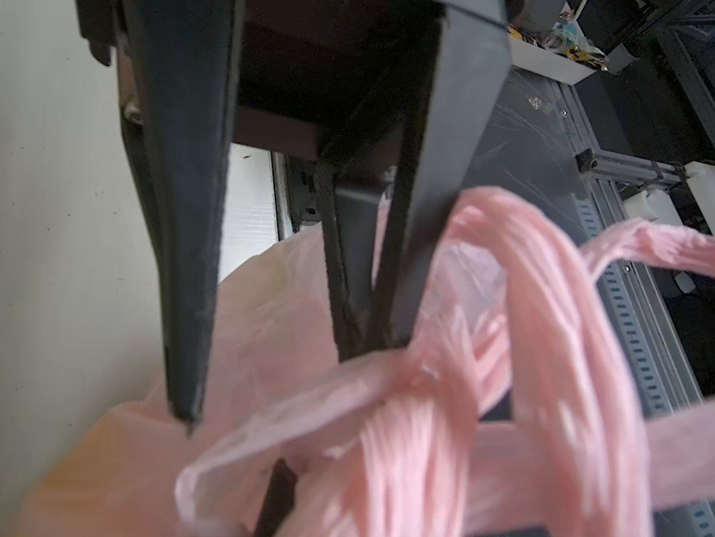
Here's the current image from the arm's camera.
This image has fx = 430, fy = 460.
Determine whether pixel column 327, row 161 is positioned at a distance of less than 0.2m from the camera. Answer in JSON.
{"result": true}
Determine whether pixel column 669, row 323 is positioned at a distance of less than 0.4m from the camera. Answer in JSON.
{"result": false}
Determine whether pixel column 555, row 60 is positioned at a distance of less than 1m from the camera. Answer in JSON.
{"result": true}
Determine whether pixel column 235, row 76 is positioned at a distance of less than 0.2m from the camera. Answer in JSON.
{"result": true}
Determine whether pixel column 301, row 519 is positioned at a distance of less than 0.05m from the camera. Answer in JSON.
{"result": false}
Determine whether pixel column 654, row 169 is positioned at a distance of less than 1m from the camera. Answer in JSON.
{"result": true}
